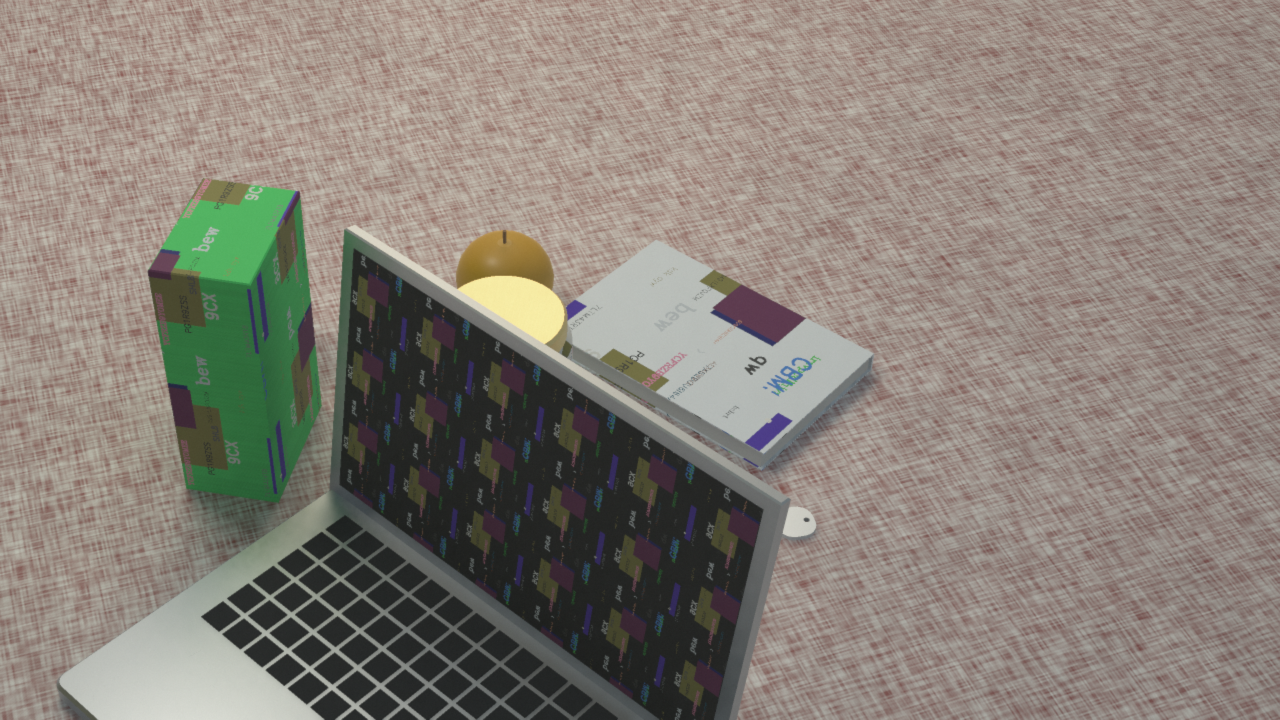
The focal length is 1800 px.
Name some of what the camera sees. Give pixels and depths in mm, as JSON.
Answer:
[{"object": "book", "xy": [712, 353], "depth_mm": 1230}]

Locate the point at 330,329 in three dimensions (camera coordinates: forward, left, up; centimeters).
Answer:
(125.5, 21.6, 2.1)

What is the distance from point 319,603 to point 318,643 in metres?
0.03

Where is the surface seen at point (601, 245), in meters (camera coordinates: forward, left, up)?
(1.340, 0.029, 0.085)

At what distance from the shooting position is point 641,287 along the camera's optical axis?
1.28 m

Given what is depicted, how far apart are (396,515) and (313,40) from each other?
1.946 ft

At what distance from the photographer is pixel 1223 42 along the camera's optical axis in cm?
159.6

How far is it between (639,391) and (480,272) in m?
0.14

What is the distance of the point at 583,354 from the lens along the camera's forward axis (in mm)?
1231

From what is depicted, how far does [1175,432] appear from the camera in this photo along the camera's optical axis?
121.4 cm

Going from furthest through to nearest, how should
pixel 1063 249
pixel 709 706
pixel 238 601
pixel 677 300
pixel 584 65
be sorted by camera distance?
pixel 584 65, pixel 1063 249, pixel 677 300, pixel 238 601, pixel 709 706

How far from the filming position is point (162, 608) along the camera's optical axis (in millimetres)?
1047

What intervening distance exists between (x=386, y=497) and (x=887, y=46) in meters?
0.70

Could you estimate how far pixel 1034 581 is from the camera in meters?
1.11

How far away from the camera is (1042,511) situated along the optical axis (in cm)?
115.3

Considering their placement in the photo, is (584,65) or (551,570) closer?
(551,570)

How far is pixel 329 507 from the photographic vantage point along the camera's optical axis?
3.650ft

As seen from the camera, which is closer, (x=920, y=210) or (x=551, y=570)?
(x=551, y=570)
